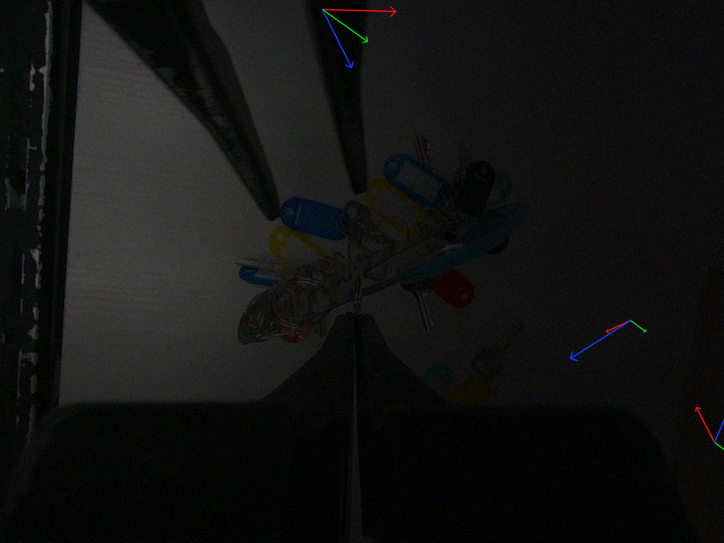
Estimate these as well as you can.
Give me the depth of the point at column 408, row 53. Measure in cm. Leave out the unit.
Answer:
29.3
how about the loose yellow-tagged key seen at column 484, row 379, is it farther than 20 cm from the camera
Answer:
yes
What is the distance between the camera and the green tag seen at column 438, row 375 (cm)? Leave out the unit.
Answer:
32.8
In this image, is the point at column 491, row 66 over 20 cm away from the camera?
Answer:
yes
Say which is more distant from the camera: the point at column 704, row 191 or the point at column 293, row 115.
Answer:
point at column 704, row 191
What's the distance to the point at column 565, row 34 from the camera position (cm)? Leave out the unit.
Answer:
31.0
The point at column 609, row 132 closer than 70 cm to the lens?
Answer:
yes
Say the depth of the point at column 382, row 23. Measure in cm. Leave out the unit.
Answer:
28.7
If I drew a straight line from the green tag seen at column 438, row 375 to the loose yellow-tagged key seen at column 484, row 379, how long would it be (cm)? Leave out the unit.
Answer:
3.7
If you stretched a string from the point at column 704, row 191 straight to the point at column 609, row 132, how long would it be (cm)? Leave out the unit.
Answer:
9.9
